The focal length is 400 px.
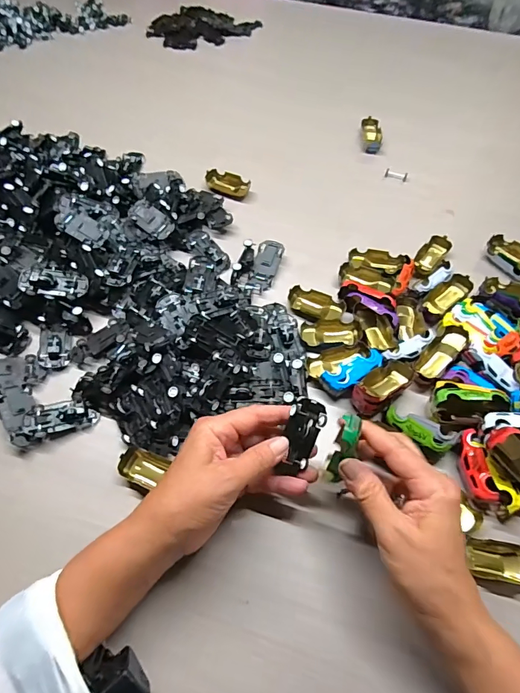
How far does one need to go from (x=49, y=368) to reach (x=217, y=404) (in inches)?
7.36

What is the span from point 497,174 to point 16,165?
0.67 meters

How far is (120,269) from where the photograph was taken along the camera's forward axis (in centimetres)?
43.9

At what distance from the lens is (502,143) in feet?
2.10

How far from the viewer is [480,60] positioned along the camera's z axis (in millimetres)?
764

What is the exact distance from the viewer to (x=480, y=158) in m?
0.62

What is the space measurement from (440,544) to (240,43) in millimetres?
897

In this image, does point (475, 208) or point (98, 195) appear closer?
point (98, 195)

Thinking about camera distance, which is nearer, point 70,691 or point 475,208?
point 70,691

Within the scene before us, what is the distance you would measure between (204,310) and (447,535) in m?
0.29

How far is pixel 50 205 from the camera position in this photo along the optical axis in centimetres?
47.2

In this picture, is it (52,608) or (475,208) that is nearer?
(52,608)

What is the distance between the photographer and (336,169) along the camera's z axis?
592 millimetres

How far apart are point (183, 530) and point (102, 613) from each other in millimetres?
70

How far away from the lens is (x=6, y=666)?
24.3cm

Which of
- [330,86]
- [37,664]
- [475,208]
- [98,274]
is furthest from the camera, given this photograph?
[330,86]

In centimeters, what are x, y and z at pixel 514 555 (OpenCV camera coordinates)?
(21.2, 17.4, 33.5)

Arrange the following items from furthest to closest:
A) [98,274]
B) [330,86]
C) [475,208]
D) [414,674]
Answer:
1. [330,86]
2. [475,208]
3. [98,274]
4. [414,674]

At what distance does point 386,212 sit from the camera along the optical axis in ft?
1.81

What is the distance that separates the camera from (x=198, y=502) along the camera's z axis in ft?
0.90

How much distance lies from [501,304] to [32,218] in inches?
21.34

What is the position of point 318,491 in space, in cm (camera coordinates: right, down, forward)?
(5.2, 12.9, 36.0)

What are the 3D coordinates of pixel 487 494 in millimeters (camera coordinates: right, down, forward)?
(190, 123, 336)
